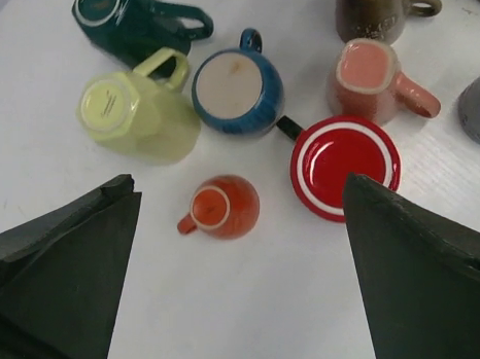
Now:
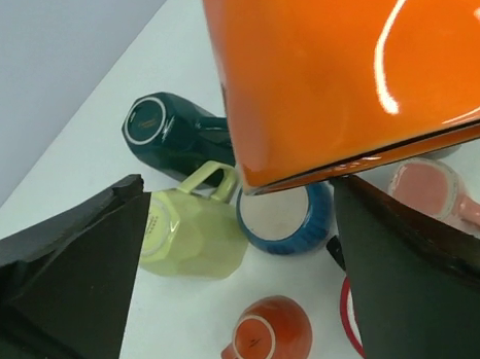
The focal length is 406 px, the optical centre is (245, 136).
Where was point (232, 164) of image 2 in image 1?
[185, 52]
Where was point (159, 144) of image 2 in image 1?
[113, 27]
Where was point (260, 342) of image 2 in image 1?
[215, 208]
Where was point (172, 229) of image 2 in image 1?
[132, 108]
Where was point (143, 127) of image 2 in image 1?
[96, 8]
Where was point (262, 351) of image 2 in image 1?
[217, 216]
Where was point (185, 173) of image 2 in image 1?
[139, 59]
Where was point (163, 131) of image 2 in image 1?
[117, 13]
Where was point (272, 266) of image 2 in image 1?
[225, 148]
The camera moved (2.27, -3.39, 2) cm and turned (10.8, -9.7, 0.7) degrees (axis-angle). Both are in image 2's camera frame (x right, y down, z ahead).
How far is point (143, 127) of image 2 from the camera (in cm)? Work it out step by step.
In image 1: (96, 8)
Lens distortion: small
Corrected for the turn = (96, 8) rotated by (-10.8, 9.7, -0.7) degrees = (173, 93)
Shift in y = 93 - 127 = -34 px
Pixels from centre = 93 - 136 = -43 px
Depth = (focal length × move down - pixels from centre × move ahead) / shift = (406 × (-3.39) - (-43) × 2) / (-34) = (-1376.34 - (-86)) / (-34) = -1290.34 / (-34) = 38.0 cm
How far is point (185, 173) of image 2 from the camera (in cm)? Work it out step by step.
In image 1: (139, 59)
Lens distortion: small
Corrected for the turn = (139, 59) rotated by (-10.8, 9.7, -0.7) degrees = (211, 139)
Shift in y = 139 - 173 = -34 px
Pixels from centre = 139 - 136 = 3 px
Depth = (focal length × move down - pixels from centre × move ahead) / shift = (406 × (-3.39) - 3 × 2) / (-34) = (-1376.34 - 6) / (-34) = -1382.34 / (-34) = 40.7 cm
